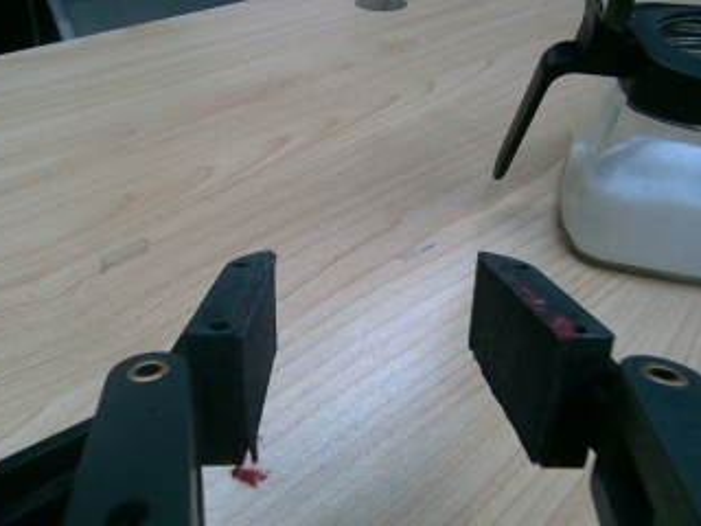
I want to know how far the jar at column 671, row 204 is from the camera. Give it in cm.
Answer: About 17.7 cm.
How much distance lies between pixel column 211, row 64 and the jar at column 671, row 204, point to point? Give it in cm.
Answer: About 29.7 cm.
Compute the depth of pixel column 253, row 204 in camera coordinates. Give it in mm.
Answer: About 225 mm.
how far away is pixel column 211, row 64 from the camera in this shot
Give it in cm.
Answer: About 33.8 cm.
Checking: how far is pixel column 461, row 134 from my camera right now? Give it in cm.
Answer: About 27.7 cm.
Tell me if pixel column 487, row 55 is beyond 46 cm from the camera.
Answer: No.
